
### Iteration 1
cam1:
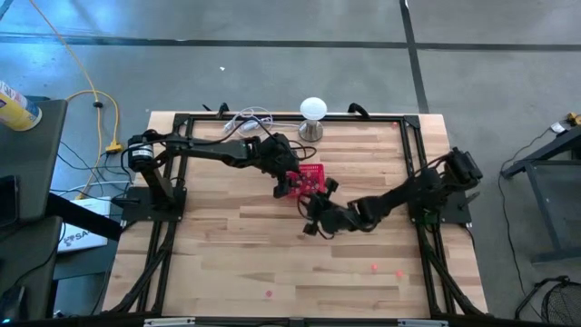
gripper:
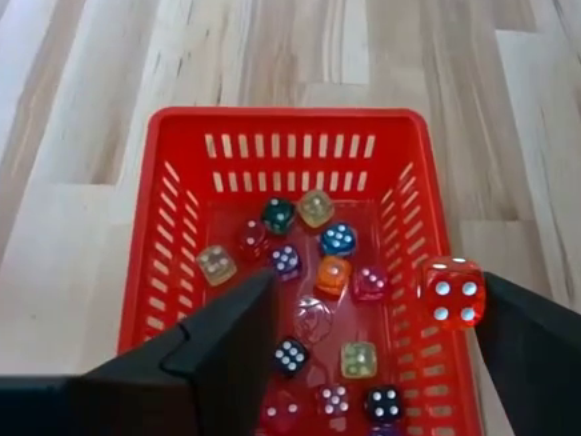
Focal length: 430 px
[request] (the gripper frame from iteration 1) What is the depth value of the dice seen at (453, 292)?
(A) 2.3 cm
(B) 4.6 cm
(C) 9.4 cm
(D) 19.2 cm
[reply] (C)

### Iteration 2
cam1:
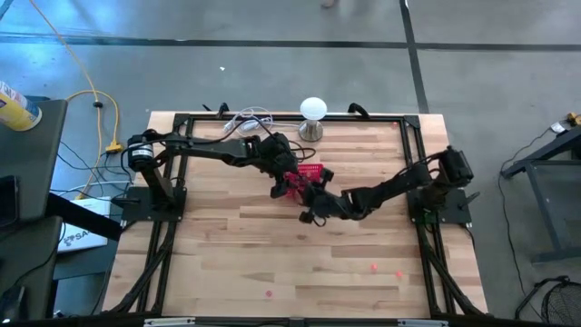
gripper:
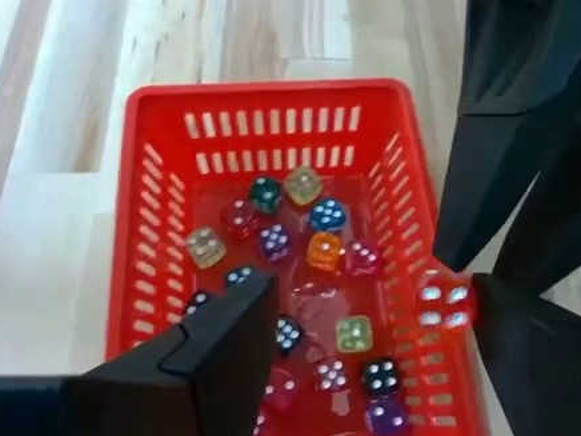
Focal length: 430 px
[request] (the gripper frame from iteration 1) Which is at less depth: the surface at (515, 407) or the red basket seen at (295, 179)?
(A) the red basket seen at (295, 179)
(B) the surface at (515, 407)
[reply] (B)
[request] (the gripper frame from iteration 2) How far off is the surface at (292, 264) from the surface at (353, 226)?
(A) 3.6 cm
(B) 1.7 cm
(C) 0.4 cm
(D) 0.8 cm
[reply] (A)
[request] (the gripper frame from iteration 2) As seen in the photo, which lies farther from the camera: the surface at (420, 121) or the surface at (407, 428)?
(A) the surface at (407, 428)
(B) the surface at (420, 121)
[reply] (B)
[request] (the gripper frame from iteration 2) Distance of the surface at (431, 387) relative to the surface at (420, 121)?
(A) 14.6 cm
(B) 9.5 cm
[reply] (A)
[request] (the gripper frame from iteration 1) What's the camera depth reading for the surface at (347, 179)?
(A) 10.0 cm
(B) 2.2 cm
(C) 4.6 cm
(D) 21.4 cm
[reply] (D)
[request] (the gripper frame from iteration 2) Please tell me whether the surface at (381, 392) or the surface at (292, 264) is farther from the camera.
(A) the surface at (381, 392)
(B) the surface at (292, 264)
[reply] (B)
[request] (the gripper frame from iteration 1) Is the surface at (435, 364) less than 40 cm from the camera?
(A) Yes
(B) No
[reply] (A)
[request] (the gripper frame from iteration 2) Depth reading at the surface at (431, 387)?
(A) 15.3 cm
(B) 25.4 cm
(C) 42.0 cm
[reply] (A)
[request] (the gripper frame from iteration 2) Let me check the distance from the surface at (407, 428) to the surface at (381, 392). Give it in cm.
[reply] 1.7 cm.
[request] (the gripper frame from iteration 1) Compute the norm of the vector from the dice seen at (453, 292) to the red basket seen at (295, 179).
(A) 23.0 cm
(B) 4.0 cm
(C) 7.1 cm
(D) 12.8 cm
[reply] (D)
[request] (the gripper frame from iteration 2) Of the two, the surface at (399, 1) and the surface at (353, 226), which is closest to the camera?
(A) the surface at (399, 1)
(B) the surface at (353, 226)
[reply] (B)
